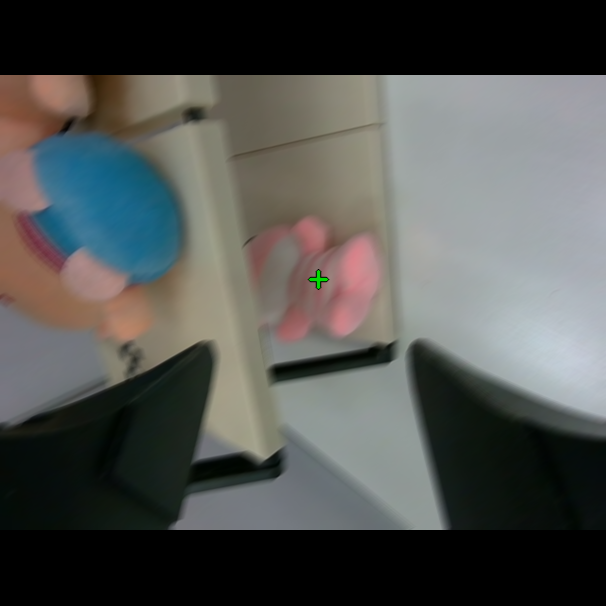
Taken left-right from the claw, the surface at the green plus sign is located 0.8 centimeters to the right.
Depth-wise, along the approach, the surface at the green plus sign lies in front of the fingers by 17.2 centimeters.
